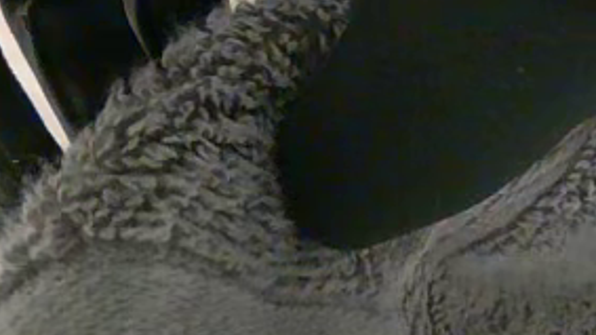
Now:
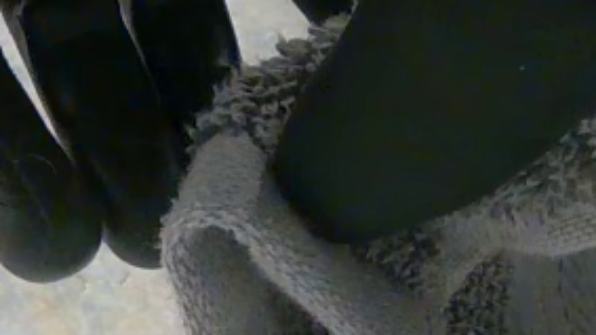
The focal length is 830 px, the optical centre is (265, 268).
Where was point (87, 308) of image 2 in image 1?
out of view
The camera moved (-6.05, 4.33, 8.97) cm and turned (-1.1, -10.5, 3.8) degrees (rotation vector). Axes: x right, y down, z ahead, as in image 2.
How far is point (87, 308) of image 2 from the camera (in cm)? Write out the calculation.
Match in image 1: out of view, so can't triangulate
Depth by eye ≈ 61.4 cm
